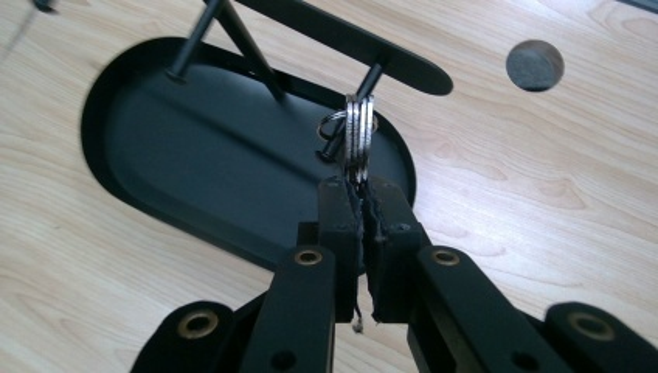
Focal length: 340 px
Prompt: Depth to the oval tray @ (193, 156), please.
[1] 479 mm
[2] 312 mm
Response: 2

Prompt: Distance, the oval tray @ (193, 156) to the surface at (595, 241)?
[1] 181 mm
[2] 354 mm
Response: 2

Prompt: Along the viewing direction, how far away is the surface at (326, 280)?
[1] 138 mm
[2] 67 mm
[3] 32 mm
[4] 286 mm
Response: 2

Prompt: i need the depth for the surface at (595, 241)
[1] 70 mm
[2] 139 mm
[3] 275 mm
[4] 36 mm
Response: 3

